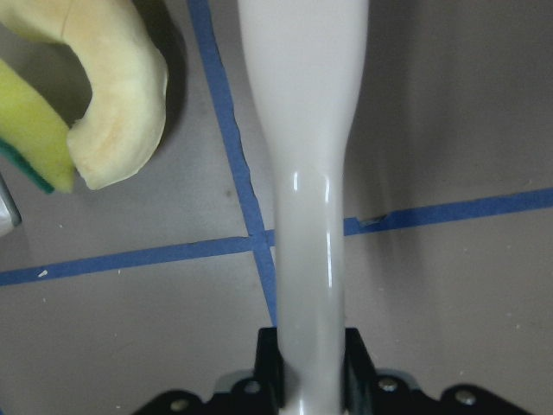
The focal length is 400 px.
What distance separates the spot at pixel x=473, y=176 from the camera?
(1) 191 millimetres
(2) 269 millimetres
1
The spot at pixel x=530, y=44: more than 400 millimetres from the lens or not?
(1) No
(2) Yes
1
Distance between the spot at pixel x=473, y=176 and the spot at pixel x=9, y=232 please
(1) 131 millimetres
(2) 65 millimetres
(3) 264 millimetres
3
